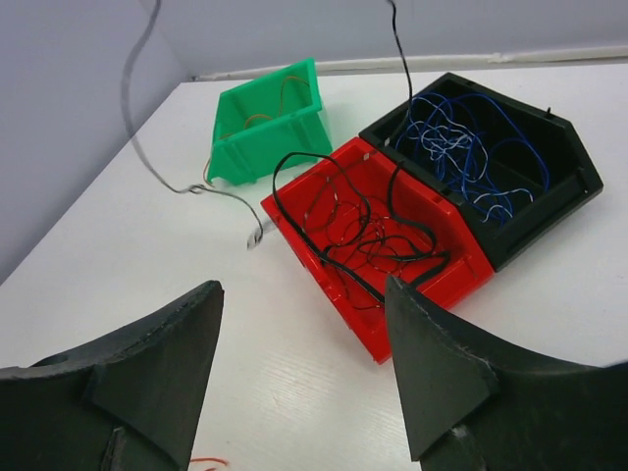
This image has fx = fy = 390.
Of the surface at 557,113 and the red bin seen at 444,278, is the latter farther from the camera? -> No
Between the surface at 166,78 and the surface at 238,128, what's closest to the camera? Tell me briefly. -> The surface at 238,128, it seems.
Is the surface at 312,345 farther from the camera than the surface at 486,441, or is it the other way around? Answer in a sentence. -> The surface at 312,345, it's more distant.
